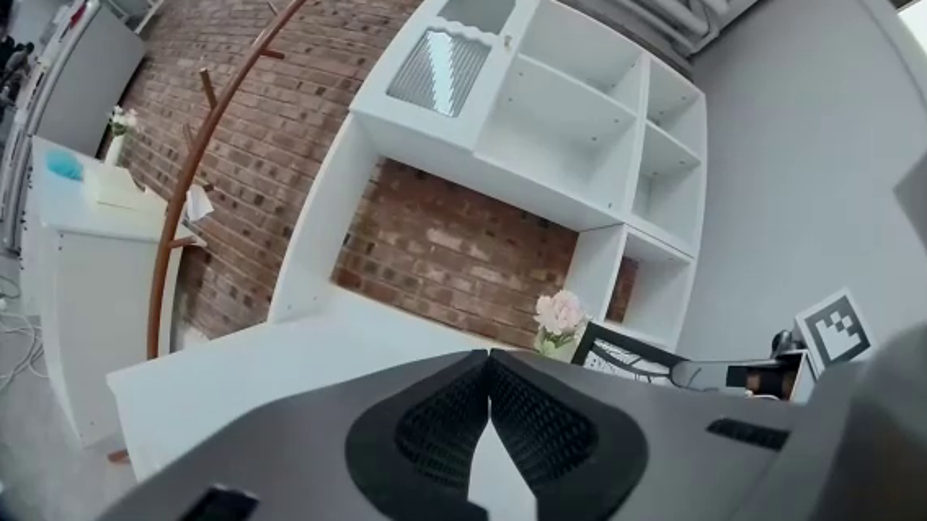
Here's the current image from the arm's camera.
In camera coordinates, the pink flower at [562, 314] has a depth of 49 cm.
